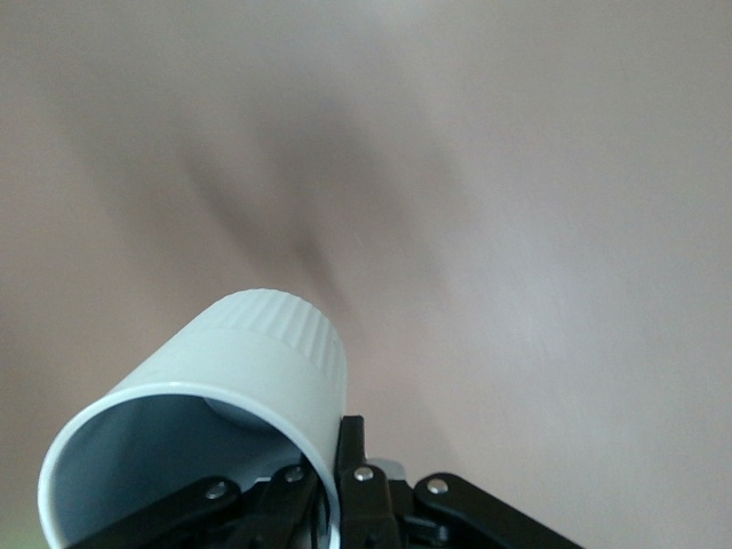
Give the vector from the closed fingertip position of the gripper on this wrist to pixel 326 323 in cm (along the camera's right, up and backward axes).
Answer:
(-0.6, 4.2, -0.8)

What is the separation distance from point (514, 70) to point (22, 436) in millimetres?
571

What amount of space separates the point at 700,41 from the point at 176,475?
0.402m

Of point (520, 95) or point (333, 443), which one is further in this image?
point (520, 95)

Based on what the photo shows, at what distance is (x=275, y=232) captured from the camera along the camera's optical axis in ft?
1.217

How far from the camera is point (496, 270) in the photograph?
1.136ft

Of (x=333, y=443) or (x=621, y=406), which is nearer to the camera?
(x=333, y=443)

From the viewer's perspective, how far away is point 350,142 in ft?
1.145

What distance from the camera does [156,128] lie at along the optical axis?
0.372 meters

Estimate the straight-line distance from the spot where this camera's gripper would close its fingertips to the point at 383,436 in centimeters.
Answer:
23.6

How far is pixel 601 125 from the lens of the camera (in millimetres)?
317

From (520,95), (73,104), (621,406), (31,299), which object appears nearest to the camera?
(520,95)

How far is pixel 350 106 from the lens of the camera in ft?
1.130

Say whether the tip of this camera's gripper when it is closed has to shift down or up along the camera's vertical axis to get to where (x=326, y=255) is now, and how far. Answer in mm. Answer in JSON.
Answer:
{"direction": "up", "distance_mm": 77}

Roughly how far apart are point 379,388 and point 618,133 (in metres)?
0.270

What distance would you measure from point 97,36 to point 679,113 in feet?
1.499

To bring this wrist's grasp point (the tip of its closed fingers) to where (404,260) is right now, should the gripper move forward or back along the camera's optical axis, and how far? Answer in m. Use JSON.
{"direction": "forward", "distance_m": 0.193}

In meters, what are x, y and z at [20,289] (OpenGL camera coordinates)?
(-0.335, -0.013, -0.420)

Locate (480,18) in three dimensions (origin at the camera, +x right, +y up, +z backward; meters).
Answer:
(0.081, 0.187, -0.319)

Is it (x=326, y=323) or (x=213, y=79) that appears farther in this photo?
(x=213, y=79)

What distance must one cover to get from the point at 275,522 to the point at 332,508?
0.035 m

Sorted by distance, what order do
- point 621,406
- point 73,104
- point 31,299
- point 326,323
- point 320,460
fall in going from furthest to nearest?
point 31,299
point 73,104
point 621,406
point 326,323
point 320,460

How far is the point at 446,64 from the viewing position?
328 millimetres

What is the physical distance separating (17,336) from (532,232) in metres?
0.487

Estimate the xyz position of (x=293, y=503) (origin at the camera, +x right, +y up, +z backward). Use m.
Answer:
(-0.018, -0.054, -0.104)

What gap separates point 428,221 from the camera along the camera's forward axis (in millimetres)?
349

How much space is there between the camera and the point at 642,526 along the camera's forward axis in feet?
1.180
